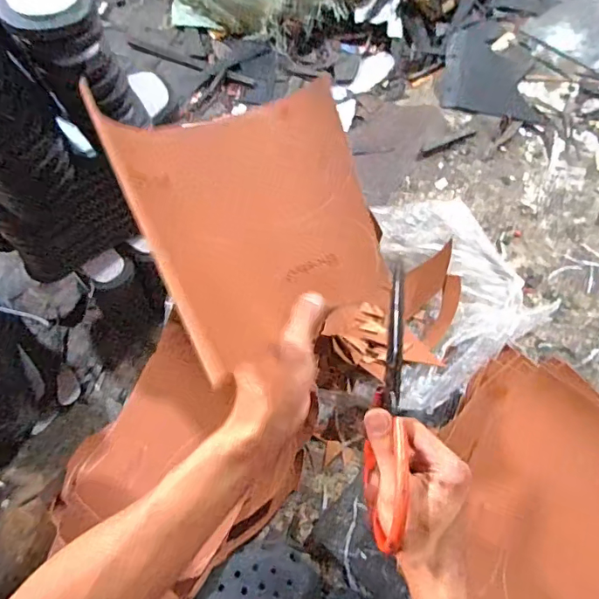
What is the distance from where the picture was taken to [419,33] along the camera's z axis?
92.3 centimetres

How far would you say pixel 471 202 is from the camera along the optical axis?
2.536 ft

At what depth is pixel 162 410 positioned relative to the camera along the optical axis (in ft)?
2.015

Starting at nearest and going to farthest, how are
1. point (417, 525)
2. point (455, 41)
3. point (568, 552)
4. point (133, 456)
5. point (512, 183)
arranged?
point (417, 525) → point (568, 552) → point (133, 456) → point (512, 183) → point (455, 41)

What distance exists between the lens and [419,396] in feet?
1.956

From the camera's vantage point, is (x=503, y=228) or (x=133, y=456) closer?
(x=133, y=456)

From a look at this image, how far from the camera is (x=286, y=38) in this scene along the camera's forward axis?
3.046 ft

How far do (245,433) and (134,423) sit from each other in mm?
305

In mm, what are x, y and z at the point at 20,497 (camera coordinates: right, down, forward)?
(-375, 266, 654)

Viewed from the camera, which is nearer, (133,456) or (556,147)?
(133,456)

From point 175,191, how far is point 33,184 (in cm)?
18.6

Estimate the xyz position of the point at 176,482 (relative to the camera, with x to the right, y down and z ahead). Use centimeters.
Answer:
(-8.7, 13.0, 34.7)

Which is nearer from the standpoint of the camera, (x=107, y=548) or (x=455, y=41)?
(x=107, y=548)

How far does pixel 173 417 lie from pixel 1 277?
0.396 meters

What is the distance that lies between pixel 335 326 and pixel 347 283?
25.4cm

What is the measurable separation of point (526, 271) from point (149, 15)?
0.875 meters

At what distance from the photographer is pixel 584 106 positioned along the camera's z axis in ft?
2.713

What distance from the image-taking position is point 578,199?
30.20 inches

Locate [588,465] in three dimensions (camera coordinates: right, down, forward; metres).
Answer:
(0.307, 0.177, 0.518)

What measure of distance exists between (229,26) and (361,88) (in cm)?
29.0

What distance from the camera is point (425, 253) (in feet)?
2.285

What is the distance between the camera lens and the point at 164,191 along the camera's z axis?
0.333m

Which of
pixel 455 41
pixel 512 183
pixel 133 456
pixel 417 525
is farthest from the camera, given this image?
pixel 455 41
